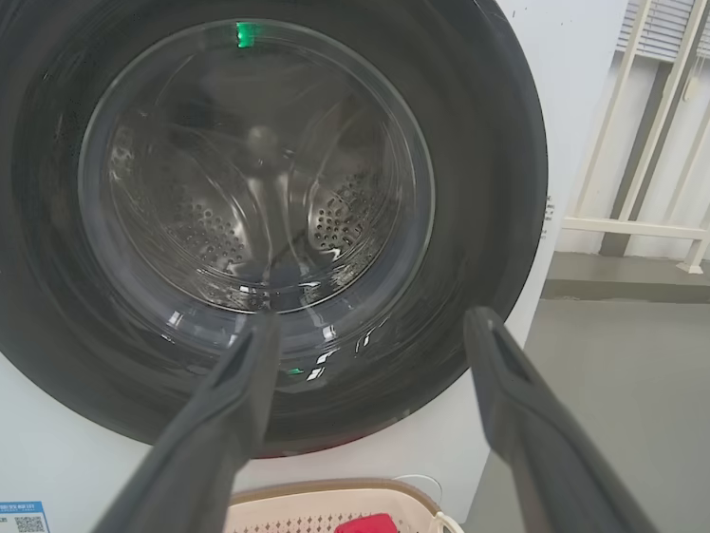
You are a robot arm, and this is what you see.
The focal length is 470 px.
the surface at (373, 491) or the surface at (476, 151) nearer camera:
The surface at (476, 151).
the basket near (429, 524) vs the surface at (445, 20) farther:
The basket near (429, 524).
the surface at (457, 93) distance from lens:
373 millimeters.
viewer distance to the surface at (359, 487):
523 millimeters.
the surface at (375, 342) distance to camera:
475 millimeters.
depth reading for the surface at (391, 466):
517 millimeters.
